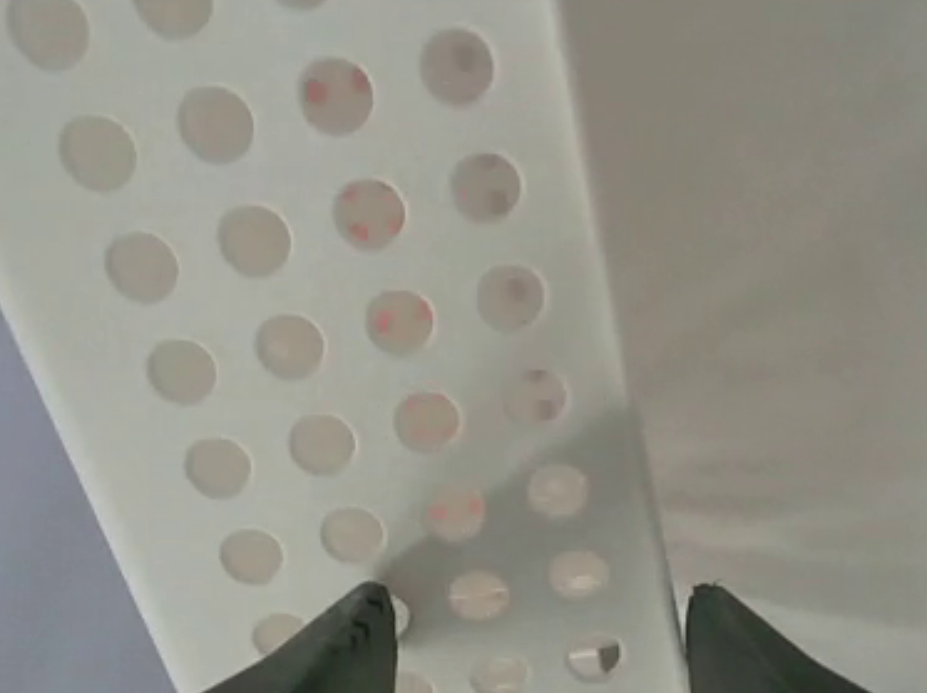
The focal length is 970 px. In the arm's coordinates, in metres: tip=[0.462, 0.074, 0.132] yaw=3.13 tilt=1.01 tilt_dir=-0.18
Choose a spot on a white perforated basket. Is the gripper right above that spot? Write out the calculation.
White perforated basket: pixel (244, 125)
Spot straight below the gripper: (541, 600)
Gap right in the image ≈ -0.034 m
Gap up in the image ≈ 0.067 m
Image right, in the arm's axes = (cos(yaw), sin(yaw)) = (cos(3.13), sin(3.13)) = (-1.000, 0.012)
Image up, in the arm's axes = (-sin(yaw), cos(yaw)) = (-0.012, -1.000)
Move = gap right * image right + gap up * image up = -0.034 * (-1.000, 0.012) + 0.067 * (-0.012, -1.000) = (0.033, -0.067) m
New position = tip + move = (0.462, 0.074) + (0.033, -0.067) = (0.495, 0.007) m
Length of the move = sqrt(0.033^2 + (-0.067)^2) = 0.075 m
Lined up (within 0.02 m)? 0.075 >= 0.02, so no
